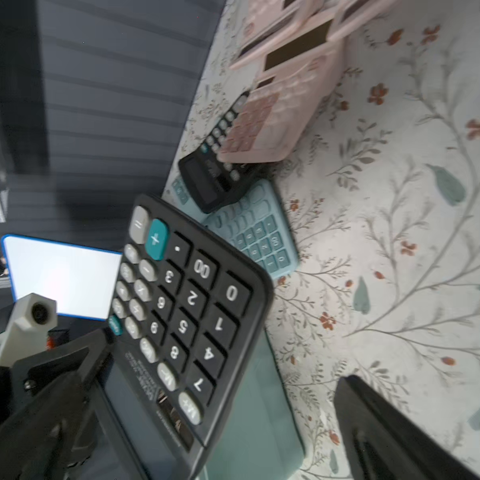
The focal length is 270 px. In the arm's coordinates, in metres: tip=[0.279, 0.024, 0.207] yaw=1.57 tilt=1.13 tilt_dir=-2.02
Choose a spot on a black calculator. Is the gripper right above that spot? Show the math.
Black calculator: pixel (192, 301)
Spot straight below the gripper: (470, 305)
Error right in the picture ≈ -0.039 m
Error up in the picture ≈ 0.018 m
Picture right, in the arm's axes = (cos(yaw), sin(yaw)) = (cos(1.57), sin(1.57)) = (0.001, 1.000)
Picture up, in the arm's axes = (-sin(yaw), cos(yaw)) = (-1.000, 0.001)
Move = error right × picture right + error up × picture up = -0.039 × (0.001, 1.000) + 0.018 × (-1.000, 0.001) = (-0.018, -0.039) m
Goal = tip + move = (0.279, 0.024) + (-0.018, -0.039) = (0.261, -0.015) m
Distance to move = √((-0.018)² + (-0.039)²) = 0.043 m
Lined up (within 0.02 m)? 0.043 ≥ 0.02, so no
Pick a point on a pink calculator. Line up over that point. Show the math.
Pink calculator: pixel (275, 19)
Spot straight below the gripper: (470, 305)
Error right in the picture ≈ -0.175 m
Error up in the picture ≈ 0.273 m
Picture right, in the arm's axes = (cos(yaw), sin(yaw)) = (cos(1.57), sin(1.57)) = (0.001, 1.000)
Picture up, in the arm's axes = (-sin(yaw), cos(yaw)) = (-1.000, 0.001)
Move = error right × picture right + error up × picture up = -0.175 × (0.001, 1.000) + 0.273 × (-1.000, 0.001) = (-0.273, -0.175) m
Goal = tip + move = (0.279, 0.024) + (-0.273, -0.175) = (0.006, -0.151) m
Distance to move = √((-0.273)² + (-0.175)²) = 0.324 m
Lined up before moving (within 0.02 m)? 0.324 ≥ 0.02, so no
